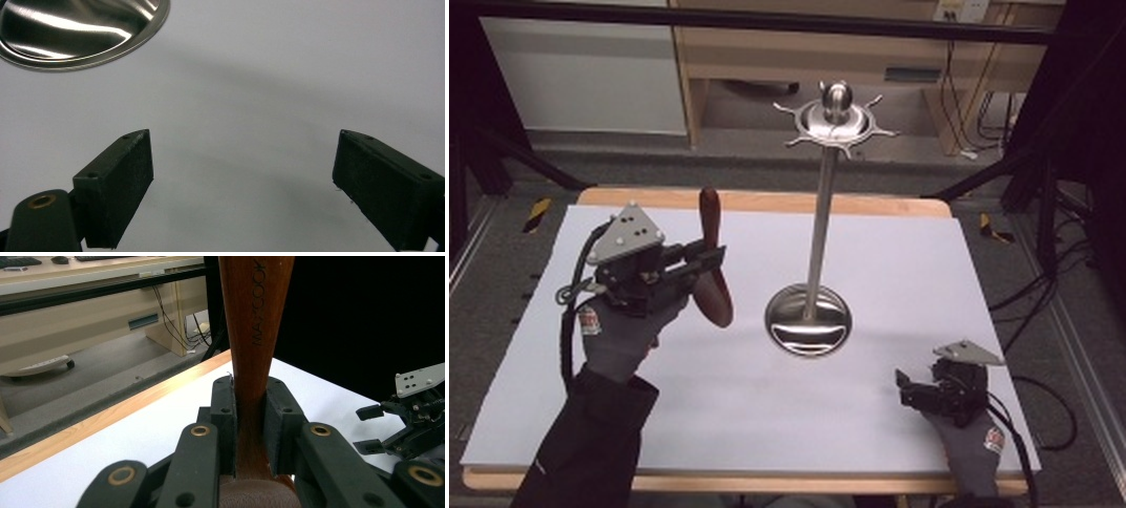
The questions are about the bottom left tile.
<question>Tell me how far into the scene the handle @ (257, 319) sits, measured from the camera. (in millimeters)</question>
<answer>From the viewpoint of this photo, the handle @ (257, 319) is 73 mm away.</answer>
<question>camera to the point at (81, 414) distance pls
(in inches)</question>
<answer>The point at (81, 414) appears at a camera distance of 58.3 in.</answer>
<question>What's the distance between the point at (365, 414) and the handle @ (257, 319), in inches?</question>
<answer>Straight-line distance, the point at (365, 414) to the handle @ (257, 319): 17.3 in.</answer>
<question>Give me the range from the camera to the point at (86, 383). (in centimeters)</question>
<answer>In this image, the depth of the point at (86, 383) is roughly 175.9 cm.</answer>
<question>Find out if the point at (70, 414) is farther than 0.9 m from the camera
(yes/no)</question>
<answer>yes</answer>
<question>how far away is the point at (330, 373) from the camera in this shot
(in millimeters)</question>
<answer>In this image, the depth of the point at (330, 373) is roughly 1386 mm.</answer>
